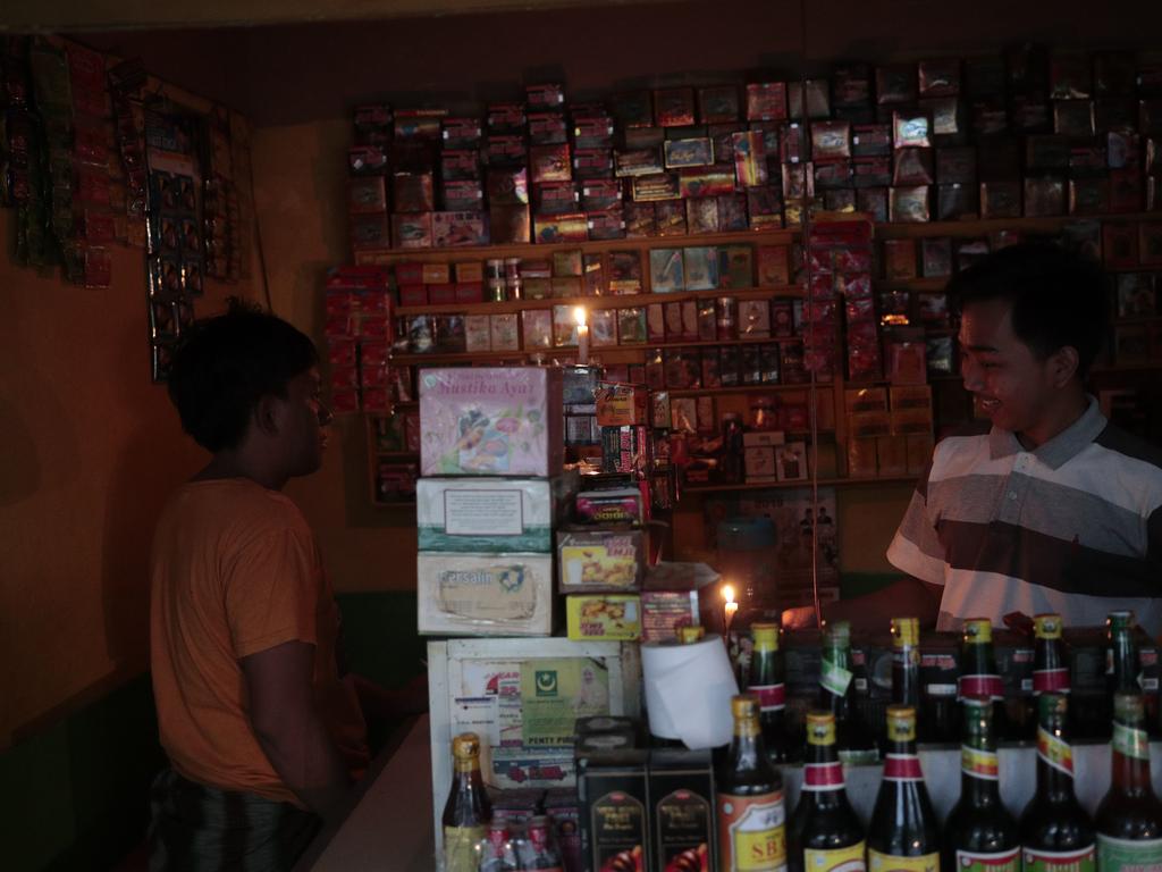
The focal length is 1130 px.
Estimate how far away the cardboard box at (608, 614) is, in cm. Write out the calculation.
Edges: (566, 617), (642, 617)
Actual span ≈ 11.1 cm
Apparent span = 642 - 566 = 76 px
Depth = focal length * actual span / apparent span = 1130 * 11.1 / 76 = 165.0 cm
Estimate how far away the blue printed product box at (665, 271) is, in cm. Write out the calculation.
Edges: (667, 248), (667, 293)
Actual span ≈ 21.2 cm
Apparent span = 293 - 248 = 45 px
Depth = focal length * actual span / apparent span = 1130 * 21.2 / 45 = 532.4 cm
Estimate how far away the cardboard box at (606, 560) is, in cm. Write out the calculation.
Edges: (557, 560), (645, 560)
Actual span ≈ 12.9 cm
Apparent span = 645 - 557 = 88 px
Depth = focal length * actual span / apparent span = 1130 * 12.9 / 88 = 165.6 cm
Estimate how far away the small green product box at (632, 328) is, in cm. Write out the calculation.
Edges: (632, 307), (632, 343)
Actual span ≈ 16.8 cm
Apparent span = 343 - 307 = 36 px
Depth = focal length * actual span / apparent span = 1130 * 16.8 / 36 = 527.3 cm
